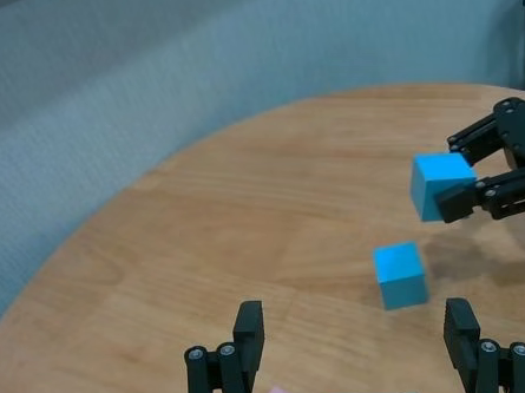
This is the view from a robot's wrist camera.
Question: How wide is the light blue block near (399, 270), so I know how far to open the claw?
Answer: 3.0 cm

